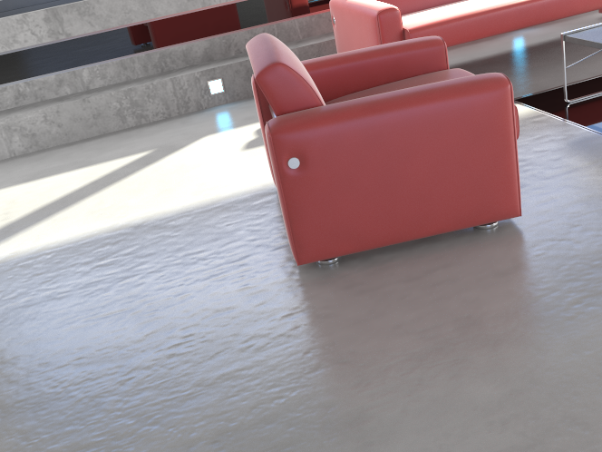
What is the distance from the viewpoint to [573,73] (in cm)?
557

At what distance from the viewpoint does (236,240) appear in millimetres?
3969

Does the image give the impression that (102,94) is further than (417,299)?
Yes

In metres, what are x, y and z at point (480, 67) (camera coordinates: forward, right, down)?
(6.17, 1.38, -1.21)

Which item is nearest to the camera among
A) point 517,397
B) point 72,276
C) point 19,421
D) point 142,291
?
point 517,397

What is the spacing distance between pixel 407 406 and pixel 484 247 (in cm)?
111

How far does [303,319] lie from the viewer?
3.13 metres

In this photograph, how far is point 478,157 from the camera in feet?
11.1

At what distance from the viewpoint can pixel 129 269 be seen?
12.8 feet

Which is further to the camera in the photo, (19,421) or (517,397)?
(19,421)

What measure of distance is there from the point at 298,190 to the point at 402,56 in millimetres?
1239

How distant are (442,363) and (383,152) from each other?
100 cm

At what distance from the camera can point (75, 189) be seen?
17.1 feet

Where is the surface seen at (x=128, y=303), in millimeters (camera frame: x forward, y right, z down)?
(3554, -757, 341)

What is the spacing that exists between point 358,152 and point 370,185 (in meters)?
0.16

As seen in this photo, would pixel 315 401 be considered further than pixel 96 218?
No

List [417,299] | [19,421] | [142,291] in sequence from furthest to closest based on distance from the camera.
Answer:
1. [142,291]
2. [417,299]
3. [19,421]

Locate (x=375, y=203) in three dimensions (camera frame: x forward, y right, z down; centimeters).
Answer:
(340, 32, -9)

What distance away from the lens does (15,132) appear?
245 inches

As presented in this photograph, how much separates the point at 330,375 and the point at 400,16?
332cm

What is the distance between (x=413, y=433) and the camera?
2379mm

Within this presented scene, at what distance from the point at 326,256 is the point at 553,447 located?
4.87ft

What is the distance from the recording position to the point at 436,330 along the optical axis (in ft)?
9.43
